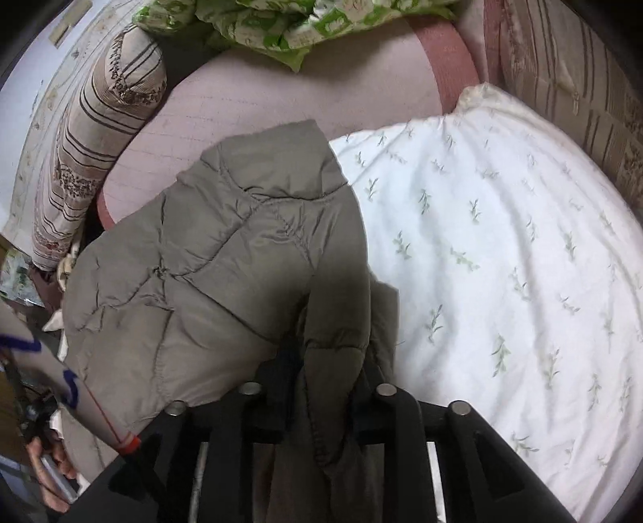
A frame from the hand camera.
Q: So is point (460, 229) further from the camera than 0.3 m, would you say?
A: No
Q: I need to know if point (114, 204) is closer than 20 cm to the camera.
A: No
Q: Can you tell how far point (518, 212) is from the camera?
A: 15.9 cm
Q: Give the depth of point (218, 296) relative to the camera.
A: 18.5 cm
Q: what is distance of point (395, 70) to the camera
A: 23.0 cm
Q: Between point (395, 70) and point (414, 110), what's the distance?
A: 6.7 cm
